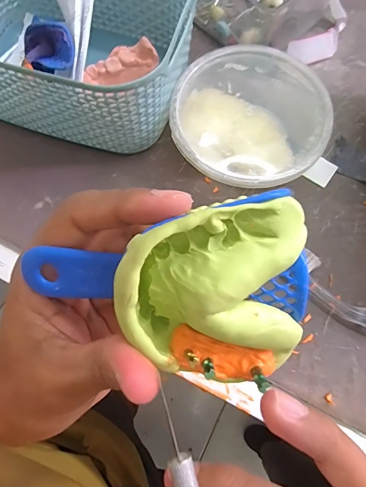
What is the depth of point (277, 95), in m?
0.239
